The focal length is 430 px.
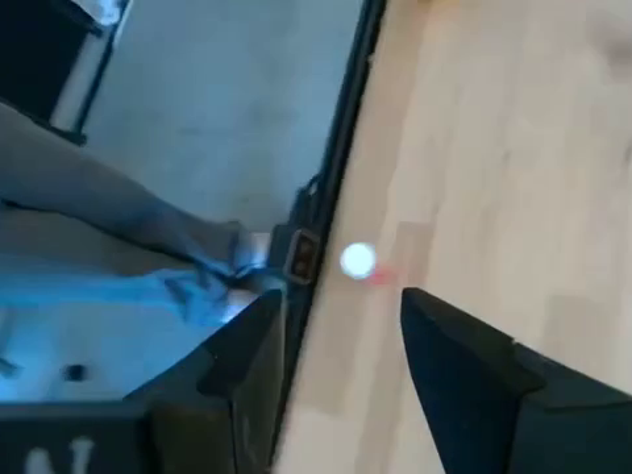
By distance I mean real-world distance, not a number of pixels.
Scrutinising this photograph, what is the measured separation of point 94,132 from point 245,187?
36.26 inches

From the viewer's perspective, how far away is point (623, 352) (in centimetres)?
30.0

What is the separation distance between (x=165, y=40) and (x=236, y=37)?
40.3 cm

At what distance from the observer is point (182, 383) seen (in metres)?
0.060

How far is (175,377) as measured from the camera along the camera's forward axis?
0.203ft

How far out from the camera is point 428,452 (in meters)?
0.331

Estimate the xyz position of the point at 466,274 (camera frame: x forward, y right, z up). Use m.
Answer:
(0.357, 0.126, -0.031)

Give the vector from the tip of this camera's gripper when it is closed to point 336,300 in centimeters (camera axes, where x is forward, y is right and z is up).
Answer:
(28.8, 0.9, -4.1)

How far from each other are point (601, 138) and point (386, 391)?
0.888 ft

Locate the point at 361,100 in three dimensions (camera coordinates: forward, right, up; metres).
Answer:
(0.446, 0.047, 0.142)

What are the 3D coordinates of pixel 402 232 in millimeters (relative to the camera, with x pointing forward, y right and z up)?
(390, 78, 4)

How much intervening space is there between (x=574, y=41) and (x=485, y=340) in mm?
407

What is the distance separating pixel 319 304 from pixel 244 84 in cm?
141.5

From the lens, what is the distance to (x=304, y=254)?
38.5 cm

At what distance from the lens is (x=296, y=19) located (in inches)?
63.65

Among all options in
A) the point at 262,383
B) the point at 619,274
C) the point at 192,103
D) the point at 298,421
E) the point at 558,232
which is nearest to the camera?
the point at 262,383

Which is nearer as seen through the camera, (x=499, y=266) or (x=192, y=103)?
(x=499, y=266)

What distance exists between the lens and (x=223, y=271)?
1.222 metres

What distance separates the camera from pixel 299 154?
1.440 meters

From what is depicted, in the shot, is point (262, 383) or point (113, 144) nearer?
point (262, 383)

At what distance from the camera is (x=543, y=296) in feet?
1.082

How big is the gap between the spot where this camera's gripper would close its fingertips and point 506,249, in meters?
0.282

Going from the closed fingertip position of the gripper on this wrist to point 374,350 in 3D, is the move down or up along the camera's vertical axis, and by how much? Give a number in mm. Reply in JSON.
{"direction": "down", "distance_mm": 80}

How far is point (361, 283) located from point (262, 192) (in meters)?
1.101

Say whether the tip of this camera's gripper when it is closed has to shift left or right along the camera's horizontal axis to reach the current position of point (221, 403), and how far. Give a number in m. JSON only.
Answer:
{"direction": "left", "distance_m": 0.021}

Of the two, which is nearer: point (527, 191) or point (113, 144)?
point (527, 191)

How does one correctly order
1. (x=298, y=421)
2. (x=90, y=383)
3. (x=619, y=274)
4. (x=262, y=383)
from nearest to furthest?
(x=262, y=383) → (x=619, y=274) → (x=298, y=421) → (x=90, y=383)
